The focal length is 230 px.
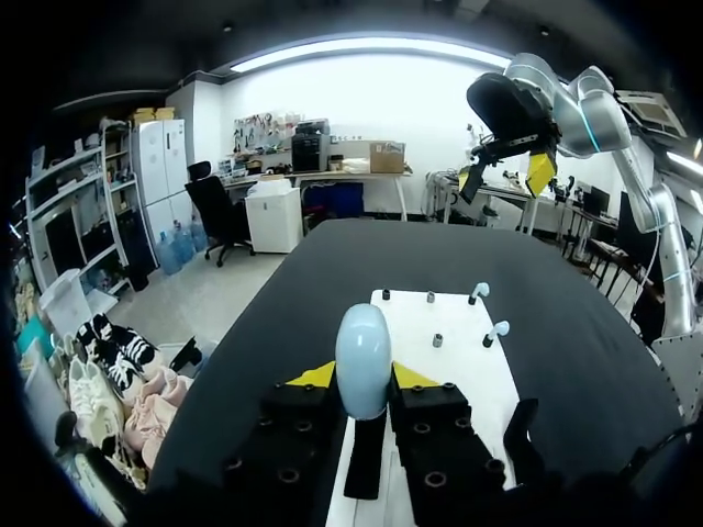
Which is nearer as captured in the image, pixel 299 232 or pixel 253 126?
pixel 299 232

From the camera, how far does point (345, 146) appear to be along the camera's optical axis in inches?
102.95

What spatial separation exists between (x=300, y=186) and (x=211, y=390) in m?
2.834

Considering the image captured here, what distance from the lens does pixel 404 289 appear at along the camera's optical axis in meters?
0.345

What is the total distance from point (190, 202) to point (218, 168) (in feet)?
2.405

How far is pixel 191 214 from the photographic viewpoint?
250.9 cm

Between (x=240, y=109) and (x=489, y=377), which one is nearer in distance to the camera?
(x=489, y=377)

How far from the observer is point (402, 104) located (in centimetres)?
231.5

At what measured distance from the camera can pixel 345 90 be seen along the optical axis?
2.282 m

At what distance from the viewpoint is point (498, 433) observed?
0.452 feet

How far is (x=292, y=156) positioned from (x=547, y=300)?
108.97 inches

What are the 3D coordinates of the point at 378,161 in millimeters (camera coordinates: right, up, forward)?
(110, 1178, 2179)

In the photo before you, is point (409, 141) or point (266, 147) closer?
point (409, 141)

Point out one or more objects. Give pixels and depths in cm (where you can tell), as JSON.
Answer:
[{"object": "desk", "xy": [331, 253], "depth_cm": 46.2}, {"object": "ceiling strip", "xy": [374, 45]}]

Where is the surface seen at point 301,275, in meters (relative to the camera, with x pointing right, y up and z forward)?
(-0.113, 0.003, 0.384)

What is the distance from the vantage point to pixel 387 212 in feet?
10.093

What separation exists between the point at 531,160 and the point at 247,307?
389 millimetres

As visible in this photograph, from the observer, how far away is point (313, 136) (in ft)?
7.242
